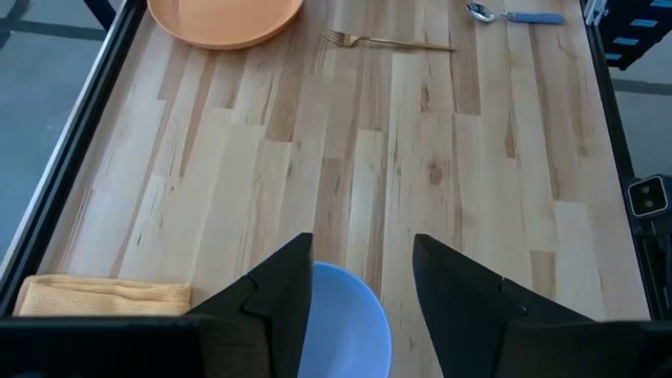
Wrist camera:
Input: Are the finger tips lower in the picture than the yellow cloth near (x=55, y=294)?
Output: no
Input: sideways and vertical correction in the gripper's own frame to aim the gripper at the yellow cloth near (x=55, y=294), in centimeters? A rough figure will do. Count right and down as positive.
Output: [-32, 18]
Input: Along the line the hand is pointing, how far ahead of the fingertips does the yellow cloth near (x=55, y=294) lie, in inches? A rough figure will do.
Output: 8
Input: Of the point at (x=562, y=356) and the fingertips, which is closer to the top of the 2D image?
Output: the fingertips
